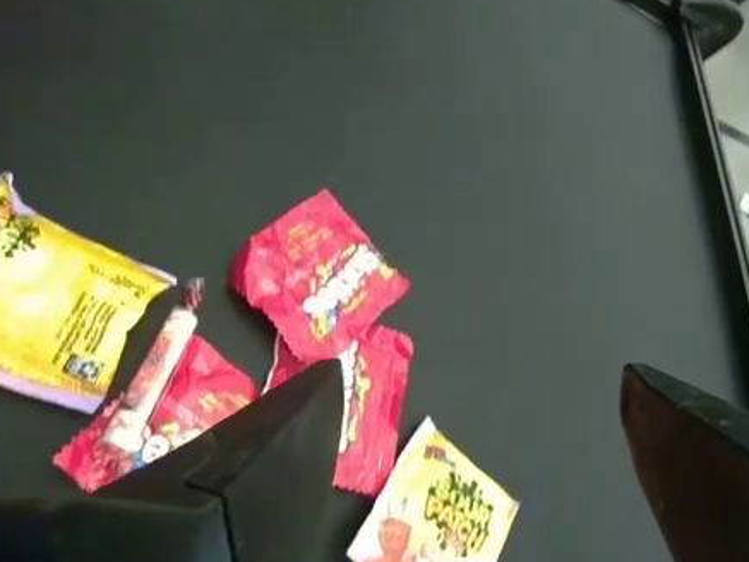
Question: How far in front of the tool tip does the red packet at <314, 276> sit along the gripper's axis, ignoring sideways offset? A rough figure will do. Answer in a sentence.
Answer: The approach depth from the fingertips to the red packet at <314, 276> is about 167 mm.

Question: Please find the distance between the yellow Sour Patch packet at <28, 310> and the gripper's fingertips. A rough figure will do. Answer in a sentence.
Answer: Distance from the claw tips to the yellow Sour Patch packet at <28, 310> is estimated at 191 mm.

Question: Estimate the left/right move needed to align the gripper with the red packet at <314, 276>. A rough figure will do. Answer in a sentence.
Answer: The sideways correction needed to align the end effector with the red packet at <314, 276> is 70 mm to the left.

